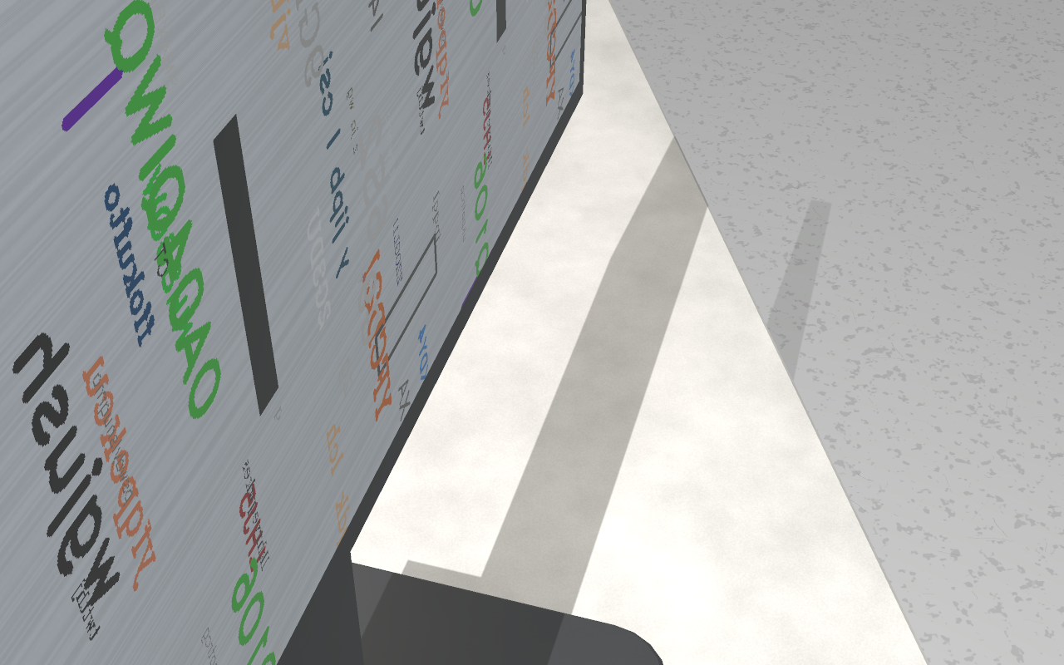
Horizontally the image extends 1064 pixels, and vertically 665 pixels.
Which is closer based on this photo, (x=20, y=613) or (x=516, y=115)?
(x=20, y=613)

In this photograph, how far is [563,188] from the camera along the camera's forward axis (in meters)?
0.756

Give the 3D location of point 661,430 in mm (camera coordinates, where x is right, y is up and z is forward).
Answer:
(58, -44, 613)

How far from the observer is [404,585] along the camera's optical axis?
533mm

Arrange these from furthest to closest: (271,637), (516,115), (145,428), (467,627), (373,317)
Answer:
(467,627)
(516,115)
(373,317)
(271,637)
(145,428)

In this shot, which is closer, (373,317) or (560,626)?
(373,317)

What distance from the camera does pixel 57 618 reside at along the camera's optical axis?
224 mm

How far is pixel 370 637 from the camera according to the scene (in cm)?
51.4

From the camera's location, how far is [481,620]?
1.709 ft

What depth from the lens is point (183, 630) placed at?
0.273 metres

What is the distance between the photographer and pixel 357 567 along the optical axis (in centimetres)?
54.0

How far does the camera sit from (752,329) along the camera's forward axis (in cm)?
66.6

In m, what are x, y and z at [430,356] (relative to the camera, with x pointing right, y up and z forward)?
(-0.030, -0.007, 0.407)

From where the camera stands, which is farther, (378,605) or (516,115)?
(378,605)

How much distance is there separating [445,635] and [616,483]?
11.2 cm

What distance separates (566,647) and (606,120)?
1.267ft

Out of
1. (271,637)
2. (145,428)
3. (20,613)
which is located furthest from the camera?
(271,637)

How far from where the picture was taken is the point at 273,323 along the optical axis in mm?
288

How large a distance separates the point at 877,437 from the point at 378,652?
1.048 meters

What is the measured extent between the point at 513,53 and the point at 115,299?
0.235m

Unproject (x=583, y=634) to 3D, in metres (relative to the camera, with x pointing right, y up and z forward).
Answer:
(0.020, -0.114, 0.516)

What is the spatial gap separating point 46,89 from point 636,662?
0.367 m

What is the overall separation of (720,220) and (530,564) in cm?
125.6
